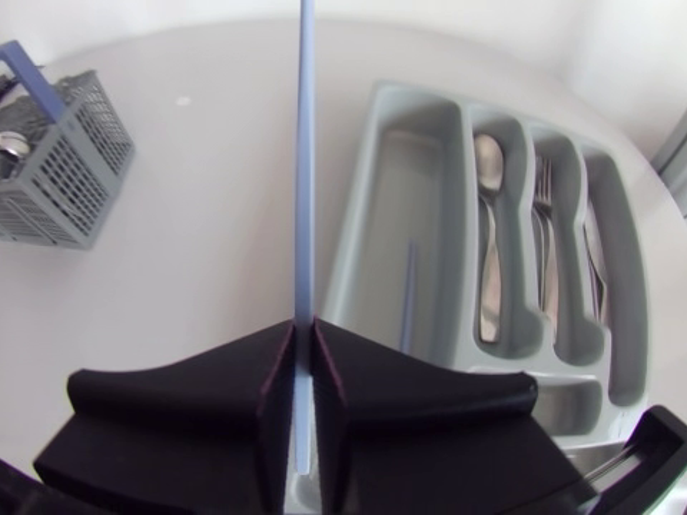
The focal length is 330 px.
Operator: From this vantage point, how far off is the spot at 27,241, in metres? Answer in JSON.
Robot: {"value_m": 0.242}
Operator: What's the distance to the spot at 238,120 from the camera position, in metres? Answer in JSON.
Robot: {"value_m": 0.332}
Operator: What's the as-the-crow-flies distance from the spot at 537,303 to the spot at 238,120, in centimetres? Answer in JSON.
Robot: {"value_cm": 34.8}
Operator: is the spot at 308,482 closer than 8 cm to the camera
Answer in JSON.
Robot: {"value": false}
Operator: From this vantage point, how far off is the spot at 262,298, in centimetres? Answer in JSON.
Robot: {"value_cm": 24.3}
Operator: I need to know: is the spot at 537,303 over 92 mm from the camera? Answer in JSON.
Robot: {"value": true}
